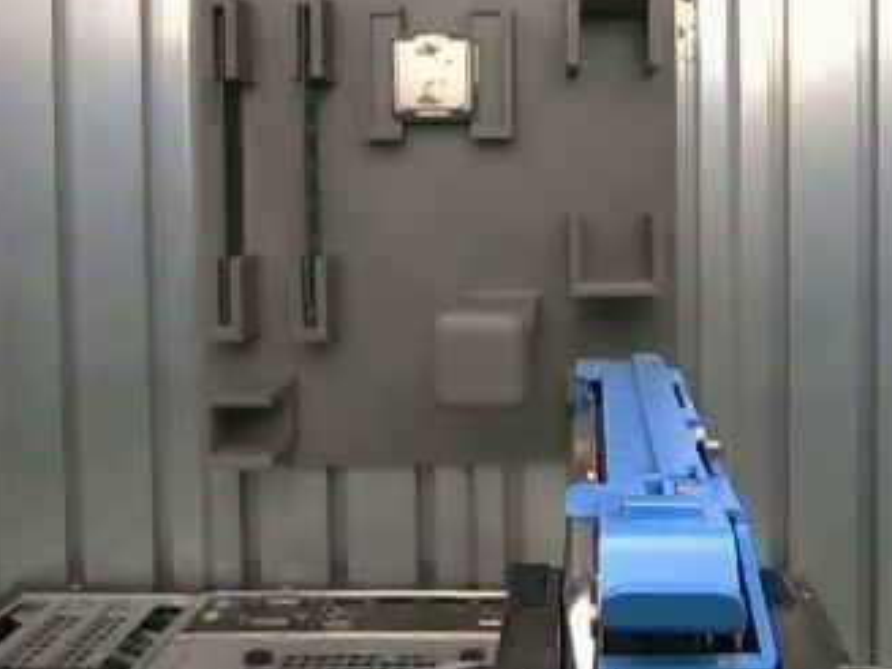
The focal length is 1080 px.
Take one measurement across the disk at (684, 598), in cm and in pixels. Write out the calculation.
Real span: about 2.5 cm
Opposite edges: (564, 598), (768, 598)
Span in pixels = 768 - 564 = 204 px
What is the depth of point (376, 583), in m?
0.482
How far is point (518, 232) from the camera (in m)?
0.470
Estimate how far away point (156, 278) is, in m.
0.481
